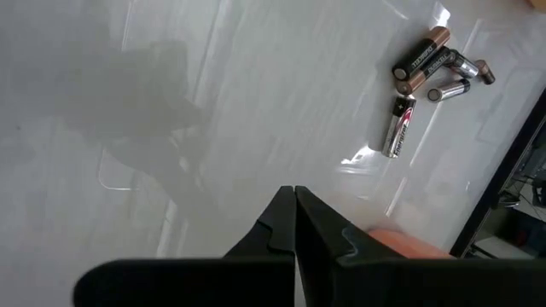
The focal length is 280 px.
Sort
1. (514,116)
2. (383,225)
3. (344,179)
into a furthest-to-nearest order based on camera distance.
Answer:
1. (514,116)
2. (383,225)
3. (344,179)

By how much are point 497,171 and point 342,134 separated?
1.442ft

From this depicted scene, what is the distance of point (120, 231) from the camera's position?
0.13 meters

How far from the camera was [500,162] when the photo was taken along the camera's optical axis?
0.47 m

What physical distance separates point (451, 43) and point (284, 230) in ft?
0.81

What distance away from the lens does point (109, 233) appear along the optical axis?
12.9 cm

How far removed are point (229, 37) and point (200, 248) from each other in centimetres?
11.7

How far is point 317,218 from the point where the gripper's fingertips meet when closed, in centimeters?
3.2

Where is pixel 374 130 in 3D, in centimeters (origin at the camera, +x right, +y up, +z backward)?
(8.0, 1.8, -21.7)

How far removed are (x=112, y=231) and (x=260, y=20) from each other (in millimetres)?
120

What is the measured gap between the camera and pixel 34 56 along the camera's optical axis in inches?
3.58

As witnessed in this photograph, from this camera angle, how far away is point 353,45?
16.9 cm

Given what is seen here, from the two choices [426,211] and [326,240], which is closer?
[326,240]

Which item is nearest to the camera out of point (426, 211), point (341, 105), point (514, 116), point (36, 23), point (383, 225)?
point (36, 23)

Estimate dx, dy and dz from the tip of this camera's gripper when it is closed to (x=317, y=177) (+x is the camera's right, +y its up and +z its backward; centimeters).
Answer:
(2.3, 0.1, -9.1)

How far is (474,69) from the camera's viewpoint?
245 millimetres

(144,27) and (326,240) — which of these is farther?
(144,27)

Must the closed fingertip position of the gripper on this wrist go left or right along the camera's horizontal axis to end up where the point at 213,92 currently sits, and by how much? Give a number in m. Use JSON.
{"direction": "left", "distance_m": 0.037}

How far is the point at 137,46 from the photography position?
10.6cm

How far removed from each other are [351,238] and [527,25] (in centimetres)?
38.7

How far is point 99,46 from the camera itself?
10.0cm

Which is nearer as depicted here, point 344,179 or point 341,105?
point 341,105

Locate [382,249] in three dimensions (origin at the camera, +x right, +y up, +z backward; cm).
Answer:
(2.5, -2.1, -6.2)

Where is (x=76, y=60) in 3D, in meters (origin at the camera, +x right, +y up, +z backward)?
(-0.068, 0.033, -0.097)

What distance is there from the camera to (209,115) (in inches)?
5.29

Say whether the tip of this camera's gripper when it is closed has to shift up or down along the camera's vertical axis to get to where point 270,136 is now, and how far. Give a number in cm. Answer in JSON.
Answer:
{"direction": "up", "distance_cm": 2.9}
